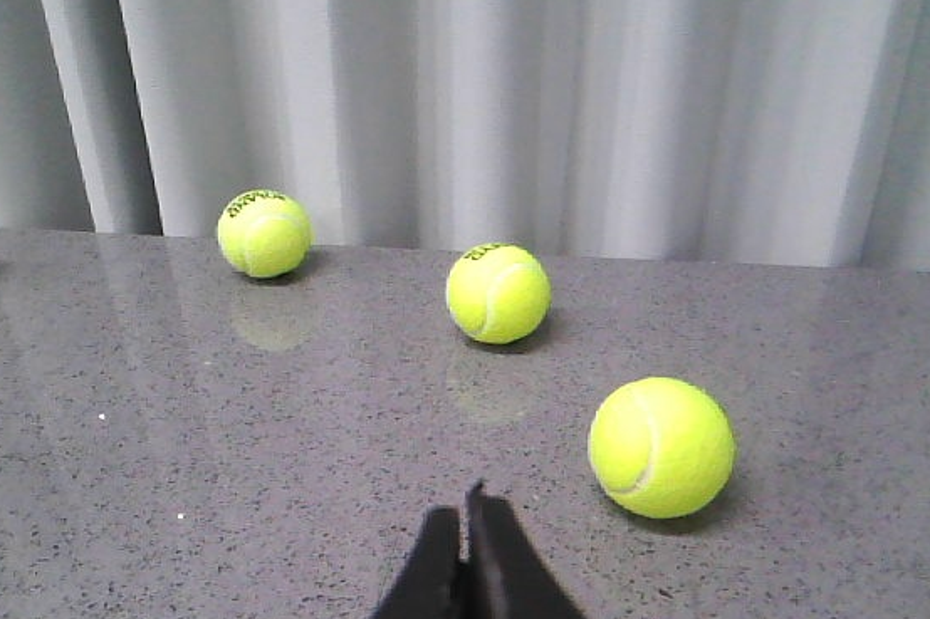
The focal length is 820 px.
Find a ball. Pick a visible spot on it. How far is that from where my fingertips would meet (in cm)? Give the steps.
Where the fingertips would meet: pixel (471, 563), depth ≈ 11.7 cm
Ball: pixel (658, 445), depth ≈ 36.5 cm
Ahead = object depth − fingertip depth = 36.5 − 11.7 = 24.8 cm
Right of the fingertips ≈ 8.5 cm
Down from the fingertips ≈ 1.5 cm
Straight-line distance = √(ahead² + right² + down²) = √(24.8² + 8.5² + 1.5²) = 26.3 cm
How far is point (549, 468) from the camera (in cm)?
42.8
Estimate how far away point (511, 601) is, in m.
0.09
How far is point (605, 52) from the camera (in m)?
0.62
